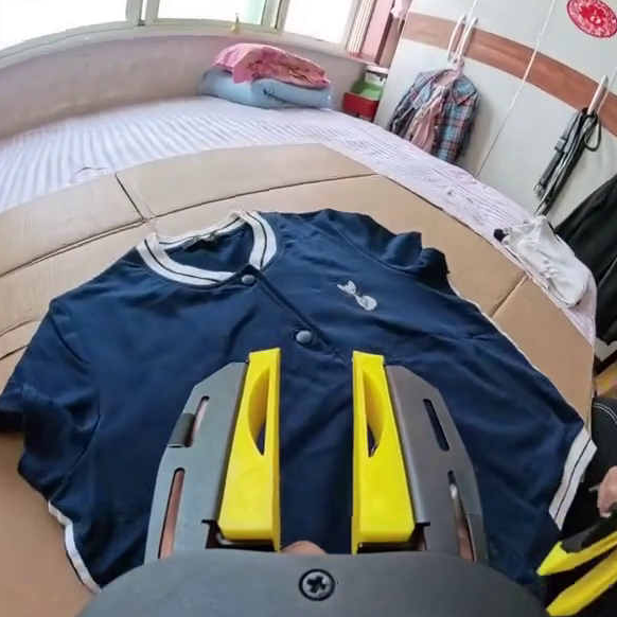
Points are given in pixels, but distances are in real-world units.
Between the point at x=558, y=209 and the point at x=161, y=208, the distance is 2.072 meters.
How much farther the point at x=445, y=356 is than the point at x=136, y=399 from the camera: 0.110 meters.
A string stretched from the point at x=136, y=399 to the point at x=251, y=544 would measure 0.233 meters.
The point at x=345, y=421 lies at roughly 0.255 meters from the camera.
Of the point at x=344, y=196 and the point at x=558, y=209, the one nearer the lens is the point at x=344, y=196.
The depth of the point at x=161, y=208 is 0.482 meters.
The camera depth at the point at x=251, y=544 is 0.054 meters.
